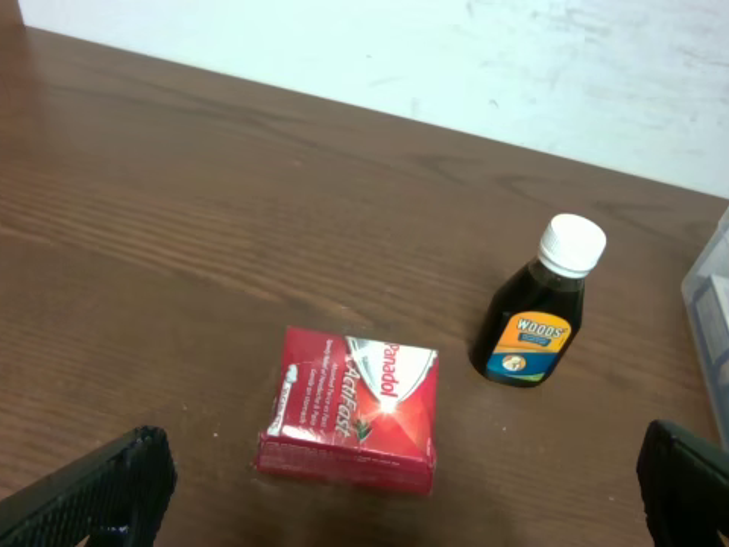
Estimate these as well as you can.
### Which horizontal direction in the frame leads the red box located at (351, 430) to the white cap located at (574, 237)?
Right.

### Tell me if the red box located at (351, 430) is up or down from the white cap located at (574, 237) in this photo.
Down.

